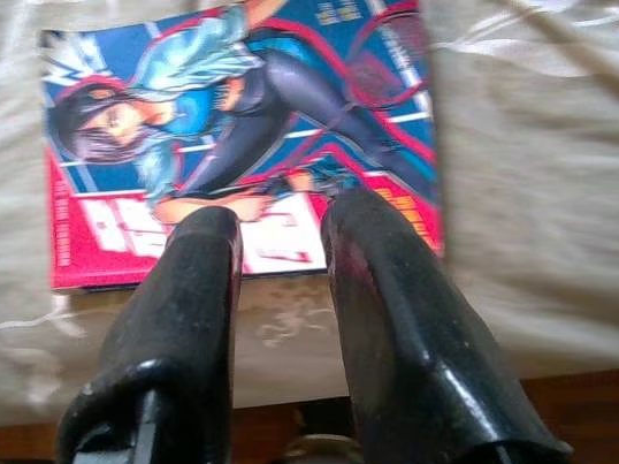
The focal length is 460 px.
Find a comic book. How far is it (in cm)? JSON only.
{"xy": [257, 108], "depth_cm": 21.5}
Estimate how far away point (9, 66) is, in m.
0.239
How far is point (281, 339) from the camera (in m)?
0.221
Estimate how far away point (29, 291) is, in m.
0.232
